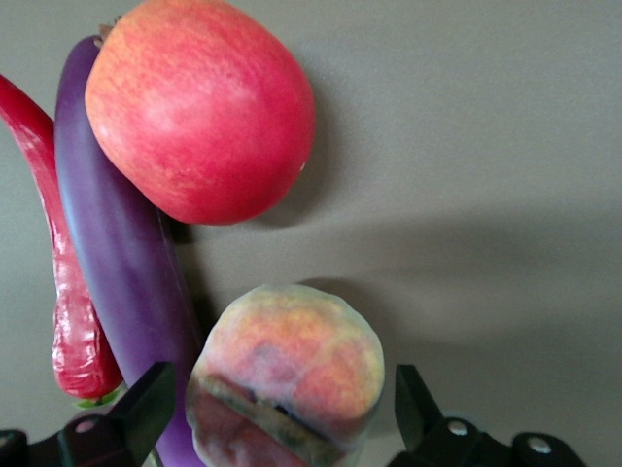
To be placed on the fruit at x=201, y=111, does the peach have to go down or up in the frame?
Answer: Up
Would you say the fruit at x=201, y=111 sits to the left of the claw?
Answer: Yep
